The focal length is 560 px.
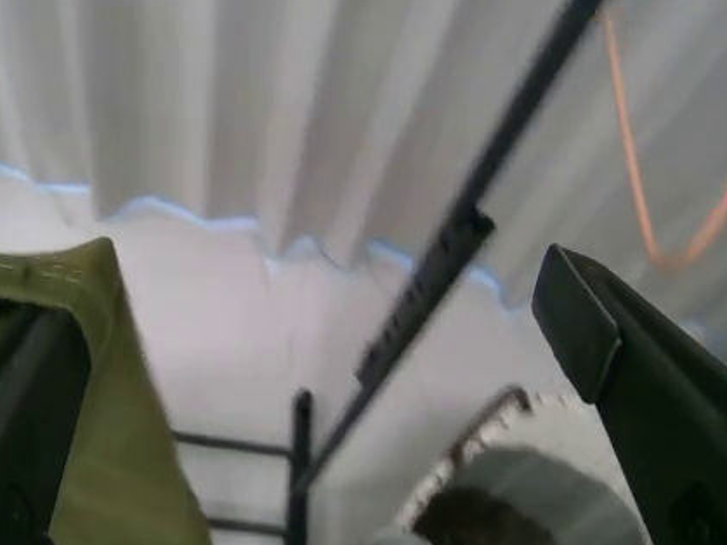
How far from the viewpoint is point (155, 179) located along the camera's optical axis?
128.7 cm

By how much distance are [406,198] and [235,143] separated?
1.330 feet

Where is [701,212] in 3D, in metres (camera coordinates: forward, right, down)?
(1.263, 0.695, -0.124)

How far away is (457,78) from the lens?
1073mm

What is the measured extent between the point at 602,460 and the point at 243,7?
36.33 inches

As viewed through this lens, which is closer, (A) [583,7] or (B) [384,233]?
(A) [583,7]

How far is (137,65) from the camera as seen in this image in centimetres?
105.7

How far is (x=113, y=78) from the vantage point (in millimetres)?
1059

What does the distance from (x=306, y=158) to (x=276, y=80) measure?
161mm

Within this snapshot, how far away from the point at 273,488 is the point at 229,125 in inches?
28.56

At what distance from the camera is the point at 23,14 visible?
3.212 feet

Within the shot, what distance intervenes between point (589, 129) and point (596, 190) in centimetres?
14.8

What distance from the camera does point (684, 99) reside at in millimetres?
1066

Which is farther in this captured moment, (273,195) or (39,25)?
(273,195)

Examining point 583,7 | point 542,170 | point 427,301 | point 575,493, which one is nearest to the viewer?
point 583,7

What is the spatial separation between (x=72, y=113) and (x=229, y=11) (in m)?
0.46

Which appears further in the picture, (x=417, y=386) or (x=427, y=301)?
(x=417, y=386)

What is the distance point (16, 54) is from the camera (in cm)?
103.8

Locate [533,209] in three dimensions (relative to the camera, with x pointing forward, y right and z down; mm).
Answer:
(1315, 373, -142)

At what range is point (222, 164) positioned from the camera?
4.037 feet

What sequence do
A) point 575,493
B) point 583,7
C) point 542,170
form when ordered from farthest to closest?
point 542,170 > point 575,493 > point 583,7

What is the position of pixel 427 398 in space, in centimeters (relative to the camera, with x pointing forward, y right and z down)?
(123.9, 13.5, 27.1)

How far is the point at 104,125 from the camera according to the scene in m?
1.13
